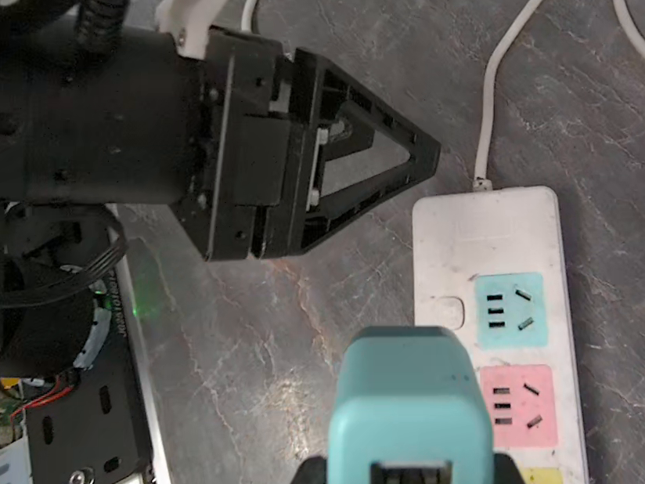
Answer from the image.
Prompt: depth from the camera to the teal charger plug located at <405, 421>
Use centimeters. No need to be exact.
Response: 8 centimeters.

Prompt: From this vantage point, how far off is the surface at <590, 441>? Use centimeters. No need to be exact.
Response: 25 centimeters.

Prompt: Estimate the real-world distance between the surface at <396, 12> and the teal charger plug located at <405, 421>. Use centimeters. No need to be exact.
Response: 33 centimeters.

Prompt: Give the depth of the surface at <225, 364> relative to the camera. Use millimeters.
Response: 340 millimeters.

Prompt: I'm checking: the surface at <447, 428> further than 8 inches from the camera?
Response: No.

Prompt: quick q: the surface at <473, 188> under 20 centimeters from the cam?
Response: No.

